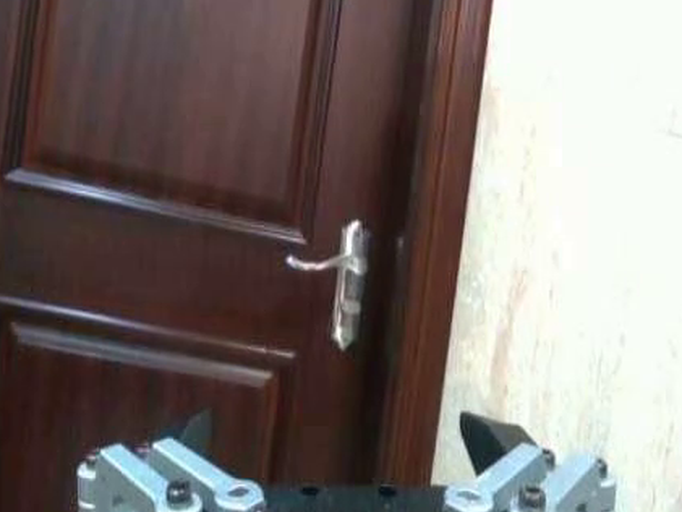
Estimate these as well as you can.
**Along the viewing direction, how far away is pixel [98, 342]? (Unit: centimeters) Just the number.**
75.8

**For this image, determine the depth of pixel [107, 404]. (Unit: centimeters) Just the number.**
76.5

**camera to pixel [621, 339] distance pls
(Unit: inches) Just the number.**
31.0

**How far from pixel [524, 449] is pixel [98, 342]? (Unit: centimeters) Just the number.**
72.5

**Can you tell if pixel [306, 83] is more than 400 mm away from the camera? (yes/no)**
Yes

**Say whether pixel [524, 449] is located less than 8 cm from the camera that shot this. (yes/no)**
No

